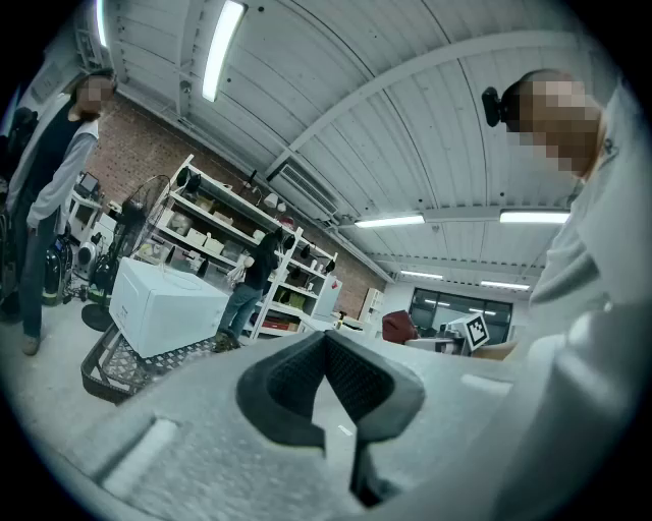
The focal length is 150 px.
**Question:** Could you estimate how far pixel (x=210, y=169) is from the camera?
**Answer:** It's 203.4 cm away.

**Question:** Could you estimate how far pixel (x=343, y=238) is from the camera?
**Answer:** It's 361.8 cm away.

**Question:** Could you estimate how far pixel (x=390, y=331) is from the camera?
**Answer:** It's 27.3 cm away.

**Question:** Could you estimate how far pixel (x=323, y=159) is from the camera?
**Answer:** It's 206.4 cm away.

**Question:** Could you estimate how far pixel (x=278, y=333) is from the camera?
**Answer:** It's 246.1 cm away.

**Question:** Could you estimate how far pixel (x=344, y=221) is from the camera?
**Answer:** It's 350.3 cm away.

